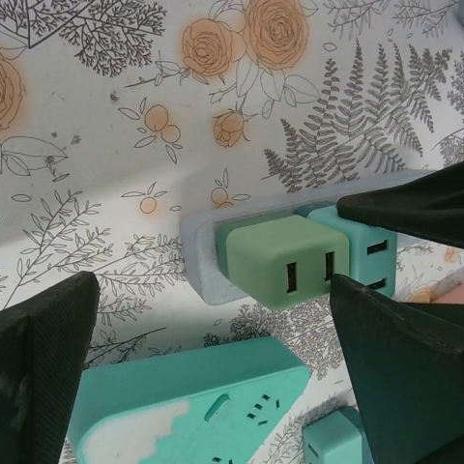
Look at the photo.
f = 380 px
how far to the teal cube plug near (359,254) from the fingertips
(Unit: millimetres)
62

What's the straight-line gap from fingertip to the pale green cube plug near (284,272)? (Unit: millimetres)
28

